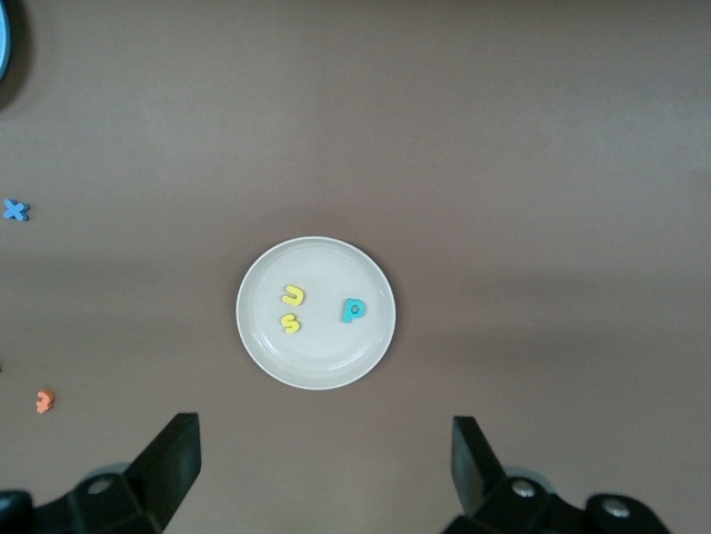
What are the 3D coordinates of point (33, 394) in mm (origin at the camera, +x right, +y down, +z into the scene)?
(-452, 175, 594)

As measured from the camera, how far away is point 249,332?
21.77 inches

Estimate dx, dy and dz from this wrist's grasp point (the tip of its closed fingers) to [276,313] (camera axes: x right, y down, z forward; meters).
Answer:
(-0.096, -0.002, 0.393)

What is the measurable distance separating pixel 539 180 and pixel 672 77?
0.19m

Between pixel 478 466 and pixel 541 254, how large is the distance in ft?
1.55

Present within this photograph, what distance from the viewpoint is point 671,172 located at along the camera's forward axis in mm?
517

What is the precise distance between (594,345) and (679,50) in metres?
0.36

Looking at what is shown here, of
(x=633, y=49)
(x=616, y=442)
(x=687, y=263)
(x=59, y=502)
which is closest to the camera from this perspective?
(x=59, y=502)

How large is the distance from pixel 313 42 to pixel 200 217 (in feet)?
0.82

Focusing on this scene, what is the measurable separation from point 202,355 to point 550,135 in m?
0.52

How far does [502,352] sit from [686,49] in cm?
41.3

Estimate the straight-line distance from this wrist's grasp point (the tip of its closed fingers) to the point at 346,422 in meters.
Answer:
0.45

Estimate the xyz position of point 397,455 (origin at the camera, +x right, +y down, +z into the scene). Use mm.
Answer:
(54, 260, 596)

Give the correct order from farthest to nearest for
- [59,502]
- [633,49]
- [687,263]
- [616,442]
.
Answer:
[616,442]
[687,263]
[633,49]
[59,502]

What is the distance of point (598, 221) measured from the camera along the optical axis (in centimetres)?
53.0

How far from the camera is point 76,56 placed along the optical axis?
1.672 feet

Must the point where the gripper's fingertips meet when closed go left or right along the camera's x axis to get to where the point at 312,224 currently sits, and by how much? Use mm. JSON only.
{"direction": "left", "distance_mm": 46}

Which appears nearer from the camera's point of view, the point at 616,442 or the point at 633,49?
the point at 633,49

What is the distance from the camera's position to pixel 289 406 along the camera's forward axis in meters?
0.59

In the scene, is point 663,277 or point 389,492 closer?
point 663,277

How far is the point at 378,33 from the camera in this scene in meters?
0.50

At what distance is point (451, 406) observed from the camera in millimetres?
580

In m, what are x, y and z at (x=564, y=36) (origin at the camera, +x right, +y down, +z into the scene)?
(0.239, -0.268, 0.492)

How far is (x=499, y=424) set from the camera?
0.58 m

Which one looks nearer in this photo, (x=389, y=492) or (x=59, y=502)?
(x=59, y=502)

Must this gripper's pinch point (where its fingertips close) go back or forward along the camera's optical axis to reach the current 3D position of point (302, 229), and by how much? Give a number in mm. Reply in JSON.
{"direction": "forward", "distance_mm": 377}

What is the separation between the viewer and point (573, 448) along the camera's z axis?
58.5cm
